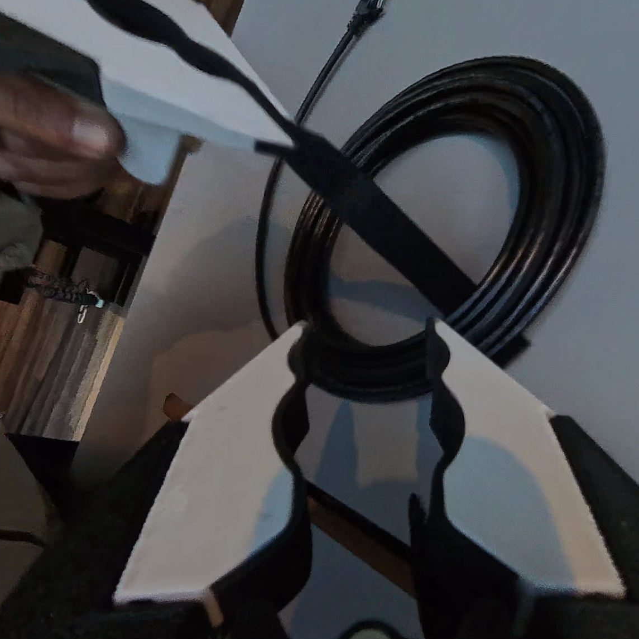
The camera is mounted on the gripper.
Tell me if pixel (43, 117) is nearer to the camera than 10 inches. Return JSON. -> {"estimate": true}
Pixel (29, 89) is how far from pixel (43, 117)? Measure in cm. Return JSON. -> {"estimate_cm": 0.9}
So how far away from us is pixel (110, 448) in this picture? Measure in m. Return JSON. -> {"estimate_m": 0.462}
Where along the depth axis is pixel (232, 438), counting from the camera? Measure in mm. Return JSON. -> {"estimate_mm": 89}
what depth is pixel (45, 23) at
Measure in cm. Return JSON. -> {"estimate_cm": 16.9}
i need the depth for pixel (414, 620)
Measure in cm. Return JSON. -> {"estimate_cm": 18.7}
